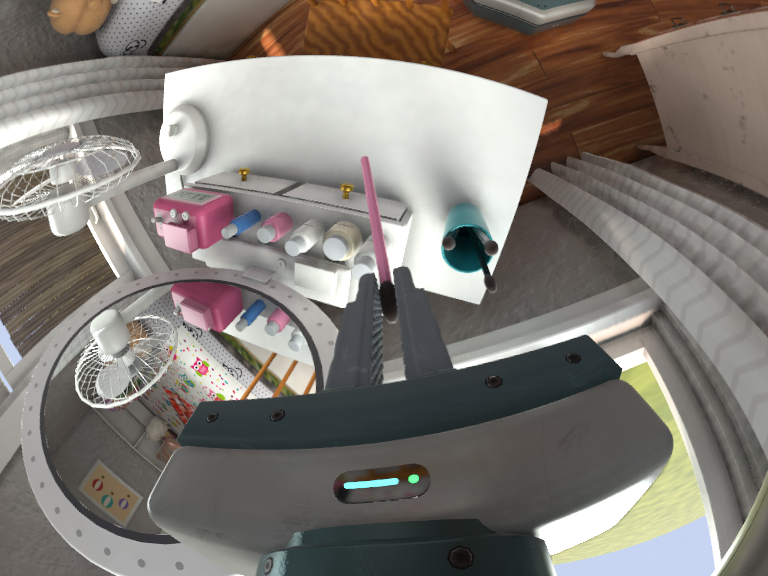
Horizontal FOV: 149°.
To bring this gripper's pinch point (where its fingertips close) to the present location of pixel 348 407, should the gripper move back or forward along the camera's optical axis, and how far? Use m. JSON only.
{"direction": "back", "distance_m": 0.137}

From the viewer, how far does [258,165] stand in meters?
0.506

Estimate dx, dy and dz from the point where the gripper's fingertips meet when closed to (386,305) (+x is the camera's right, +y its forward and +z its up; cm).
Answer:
(-0.1, -1.6, -1.3)

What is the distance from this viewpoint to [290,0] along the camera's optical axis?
2.713 ft

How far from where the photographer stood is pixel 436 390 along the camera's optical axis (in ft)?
0.233

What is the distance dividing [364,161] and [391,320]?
16.8cm

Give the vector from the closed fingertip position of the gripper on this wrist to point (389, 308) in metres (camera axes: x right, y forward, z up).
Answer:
(0.001, -0.017, -0.015)

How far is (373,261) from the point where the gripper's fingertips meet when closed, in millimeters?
148

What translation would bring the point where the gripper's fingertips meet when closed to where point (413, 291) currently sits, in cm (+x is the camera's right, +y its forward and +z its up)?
(1.4, -5.0, -0.4)

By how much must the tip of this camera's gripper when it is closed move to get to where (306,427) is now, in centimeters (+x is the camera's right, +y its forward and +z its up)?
(-2.2, -14.1, -3.7)

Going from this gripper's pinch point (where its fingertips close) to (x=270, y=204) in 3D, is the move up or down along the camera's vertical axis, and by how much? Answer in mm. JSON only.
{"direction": "up", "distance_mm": 129}

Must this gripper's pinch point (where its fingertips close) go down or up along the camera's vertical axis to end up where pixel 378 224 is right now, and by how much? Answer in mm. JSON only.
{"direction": "up", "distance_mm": 49}

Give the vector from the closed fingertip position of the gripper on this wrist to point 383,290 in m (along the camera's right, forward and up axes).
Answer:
(-0.003, -0.010, -0.003)

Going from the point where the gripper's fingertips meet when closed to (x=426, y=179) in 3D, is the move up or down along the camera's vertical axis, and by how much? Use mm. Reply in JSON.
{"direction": "up", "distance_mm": 177}

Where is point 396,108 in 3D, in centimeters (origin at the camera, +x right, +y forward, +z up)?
(2.0, 40.7, 28.5)

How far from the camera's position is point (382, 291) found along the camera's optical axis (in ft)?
0.649

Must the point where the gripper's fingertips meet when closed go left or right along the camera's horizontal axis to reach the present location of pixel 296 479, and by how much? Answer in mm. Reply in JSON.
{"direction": "left", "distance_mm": 21}

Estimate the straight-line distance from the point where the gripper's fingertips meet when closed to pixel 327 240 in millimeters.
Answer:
195
